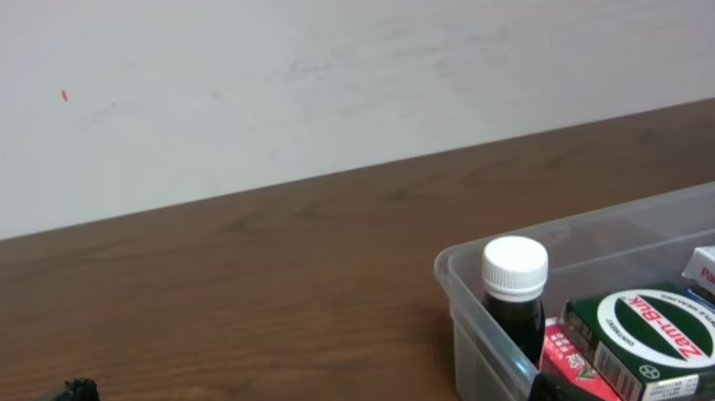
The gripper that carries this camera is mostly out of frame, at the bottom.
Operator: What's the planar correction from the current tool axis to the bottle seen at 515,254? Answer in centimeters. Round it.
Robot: Right by 10 centimeters / down by 3 centimeters.
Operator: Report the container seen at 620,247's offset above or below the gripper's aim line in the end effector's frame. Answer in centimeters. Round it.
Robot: Down by 5 centimeters.
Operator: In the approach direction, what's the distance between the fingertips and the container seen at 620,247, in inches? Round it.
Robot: 7 inches.
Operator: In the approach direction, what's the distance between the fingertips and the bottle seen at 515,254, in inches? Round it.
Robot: 5 inches.
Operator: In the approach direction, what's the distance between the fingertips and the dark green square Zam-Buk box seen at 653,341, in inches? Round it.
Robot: 4 inches.
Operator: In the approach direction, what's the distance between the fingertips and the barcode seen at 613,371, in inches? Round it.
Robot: 4 inches.
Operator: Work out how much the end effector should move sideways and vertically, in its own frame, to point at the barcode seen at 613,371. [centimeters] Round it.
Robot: Right by 16 centimeters / down by 9 centimeters.
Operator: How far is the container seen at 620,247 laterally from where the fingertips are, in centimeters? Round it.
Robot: Right by 20 centimeters.
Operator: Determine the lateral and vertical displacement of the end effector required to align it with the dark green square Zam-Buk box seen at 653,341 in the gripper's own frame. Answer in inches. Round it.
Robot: Right by 7 inches / down by 3 inches.
